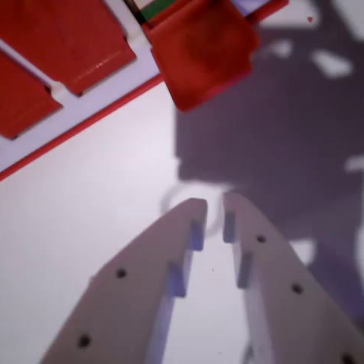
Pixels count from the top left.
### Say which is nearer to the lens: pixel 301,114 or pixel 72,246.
pixel 301,114

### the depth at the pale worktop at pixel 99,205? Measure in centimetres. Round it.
12

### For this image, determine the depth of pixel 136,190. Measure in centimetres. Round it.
12

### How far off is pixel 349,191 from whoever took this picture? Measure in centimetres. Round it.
11

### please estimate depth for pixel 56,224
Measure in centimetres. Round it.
13

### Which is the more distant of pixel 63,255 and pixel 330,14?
pixel 63,255

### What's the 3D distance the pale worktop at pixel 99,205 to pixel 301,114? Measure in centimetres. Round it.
10

